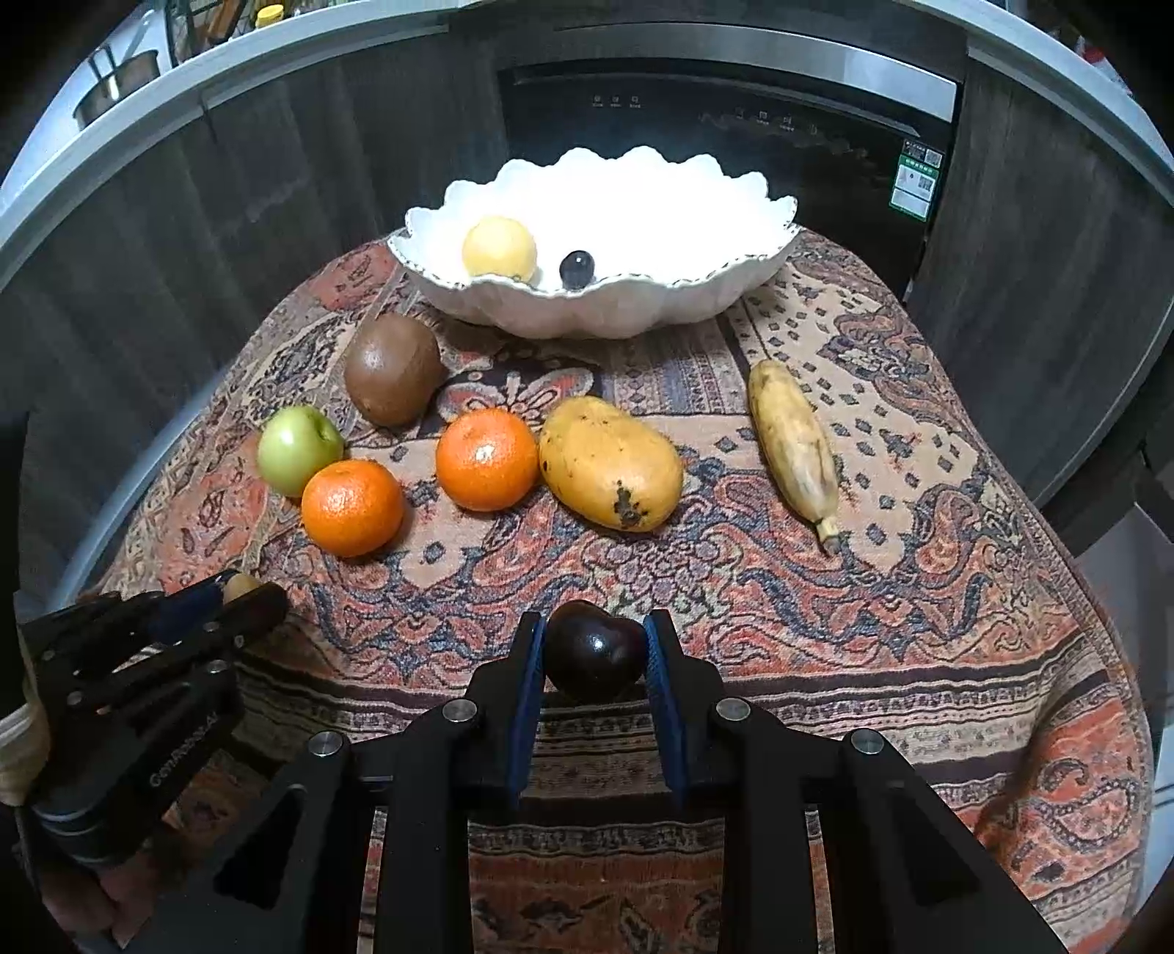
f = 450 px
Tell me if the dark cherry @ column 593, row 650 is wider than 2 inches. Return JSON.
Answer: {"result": false}
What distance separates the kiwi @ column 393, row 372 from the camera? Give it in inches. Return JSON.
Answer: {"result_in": 8.2}
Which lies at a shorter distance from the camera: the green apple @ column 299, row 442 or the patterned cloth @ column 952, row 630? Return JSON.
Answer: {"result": "patterned cloth"}
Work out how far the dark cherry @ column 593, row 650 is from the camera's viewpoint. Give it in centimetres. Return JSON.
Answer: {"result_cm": 10.4}
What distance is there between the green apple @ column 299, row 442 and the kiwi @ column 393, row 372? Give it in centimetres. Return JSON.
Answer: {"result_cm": 6.0}
